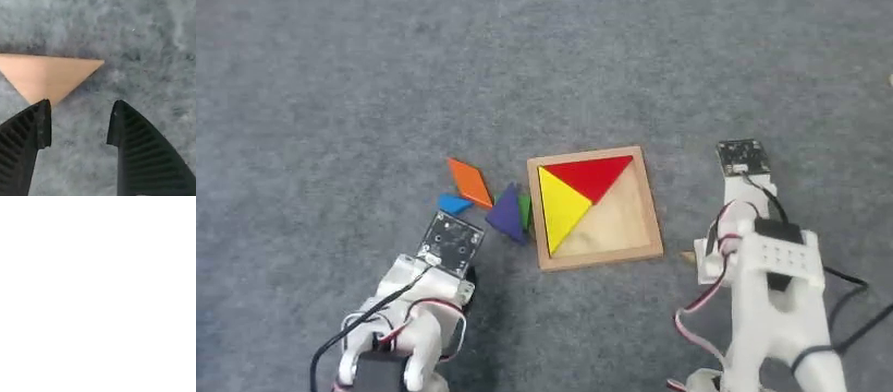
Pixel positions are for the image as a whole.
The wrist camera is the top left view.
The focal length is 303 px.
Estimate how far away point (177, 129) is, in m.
0.143
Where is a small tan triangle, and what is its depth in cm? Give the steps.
Location: (46, 74)
Edges: (42, 99), (45, 56)
Span in pixels = √((45 - 42)² + (99 - 56)²) = 43 px
True span ≈ 1.8 cm
Depth = focal length · true span / span in pixels = 303 · 1.8 / 43 = 12.7 cm
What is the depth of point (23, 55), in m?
0.127
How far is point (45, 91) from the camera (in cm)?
12.8
